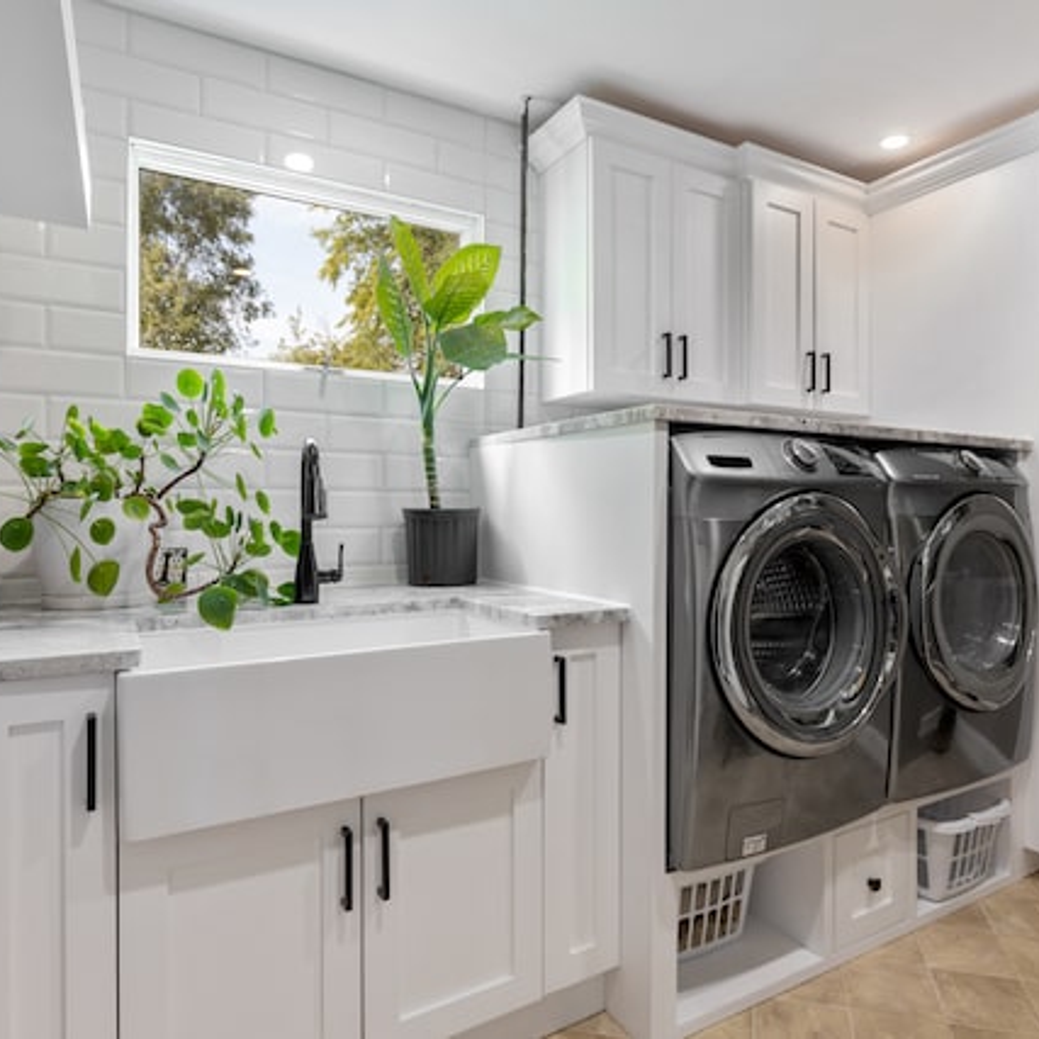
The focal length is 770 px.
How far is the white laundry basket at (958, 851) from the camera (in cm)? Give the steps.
Endpoints: (963, 792), (962, 894)
True size ≈ 30.6 cm
Apparent size = sqrt((963 - 962)^2 + (894 - 792)^2) = 102 px
Depth = focal length * true size / apparent size = 770 * 30.6 / 102 = 231.0 cm
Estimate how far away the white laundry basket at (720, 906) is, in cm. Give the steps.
Endpoints: (753, 866), (680, 956)
True size ≈ 29.9 cm
Apparent size = sqrt((753 - 680)^2 + (956 - 866)^2) = 116 px
Depth = focal length * true size / apparent size = 770 * 29.9 / 116 = 198.5 cm
